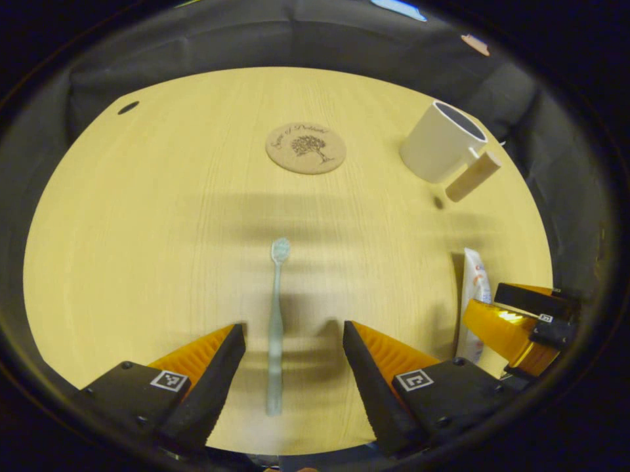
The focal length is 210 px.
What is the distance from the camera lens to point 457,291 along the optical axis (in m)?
0.193

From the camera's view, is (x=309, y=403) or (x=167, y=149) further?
(x=167, y=149)

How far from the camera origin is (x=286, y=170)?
0.211 metres

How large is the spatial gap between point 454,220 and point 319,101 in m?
0.286

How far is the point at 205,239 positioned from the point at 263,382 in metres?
0.153

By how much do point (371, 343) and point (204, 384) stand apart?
0.101 metres

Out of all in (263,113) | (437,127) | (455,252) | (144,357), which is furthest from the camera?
(263,113)

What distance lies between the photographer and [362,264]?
18.5cm

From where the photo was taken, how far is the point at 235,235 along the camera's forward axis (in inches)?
6.88

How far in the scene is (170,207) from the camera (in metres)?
0.173

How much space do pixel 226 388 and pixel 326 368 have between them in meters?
0.093

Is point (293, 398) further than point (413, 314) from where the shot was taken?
No

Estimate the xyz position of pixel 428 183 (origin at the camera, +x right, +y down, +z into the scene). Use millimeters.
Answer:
(153, -80, 243)

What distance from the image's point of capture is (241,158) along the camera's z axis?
20.8 cm

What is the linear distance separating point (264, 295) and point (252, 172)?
14.0 centimetres

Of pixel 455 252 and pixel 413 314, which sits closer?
pixel 413 314

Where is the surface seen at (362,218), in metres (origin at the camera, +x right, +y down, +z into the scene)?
(0.047, -0.020, 0.203)

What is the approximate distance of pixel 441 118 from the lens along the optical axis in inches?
6.34

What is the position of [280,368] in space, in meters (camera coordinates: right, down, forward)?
(-0.025, 0.122, 0.138)

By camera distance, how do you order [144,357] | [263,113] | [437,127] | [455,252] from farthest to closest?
[263,113] > [455,252] > [437,127] > [144,357]

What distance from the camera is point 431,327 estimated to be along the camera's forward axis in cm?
17.2

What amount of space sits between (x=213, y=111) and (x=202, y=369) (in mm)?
354

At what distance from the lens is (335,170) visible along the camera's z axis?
0.221 m
